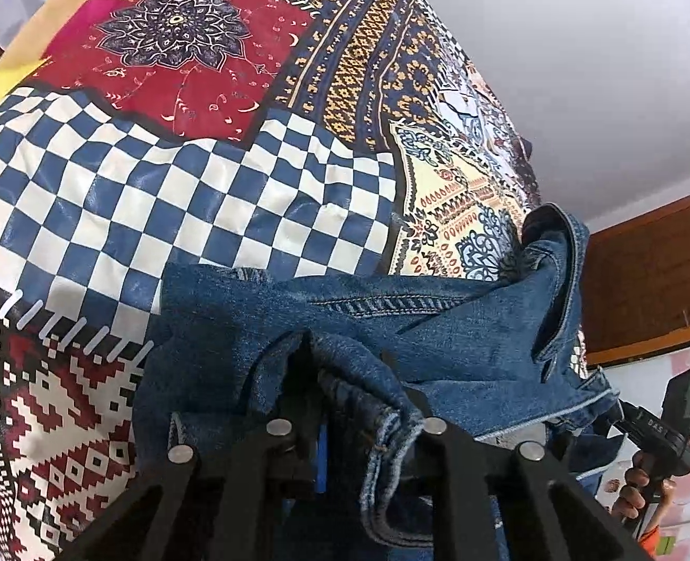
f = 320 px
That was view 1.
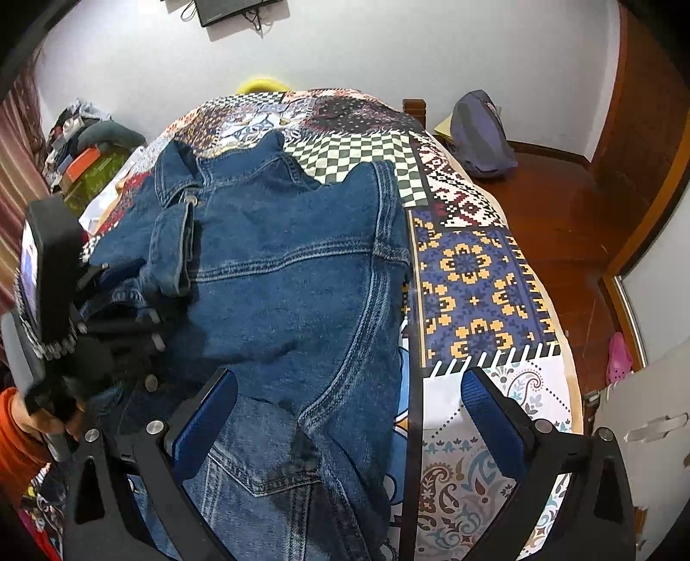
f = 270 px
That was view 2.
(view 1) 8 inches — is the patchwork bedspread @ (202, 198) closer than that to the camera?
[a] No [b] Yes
b
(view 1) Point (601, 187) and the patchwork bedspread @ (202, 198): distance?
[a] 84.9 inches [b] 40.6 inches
a
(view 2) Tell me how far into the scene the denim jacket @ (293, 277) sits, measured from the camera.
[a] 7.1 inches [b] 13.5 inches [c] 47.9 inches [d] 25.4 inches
a
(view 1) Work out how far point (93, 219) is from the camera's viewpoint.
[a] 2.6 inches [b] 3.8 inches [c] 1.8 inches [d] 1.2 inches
b
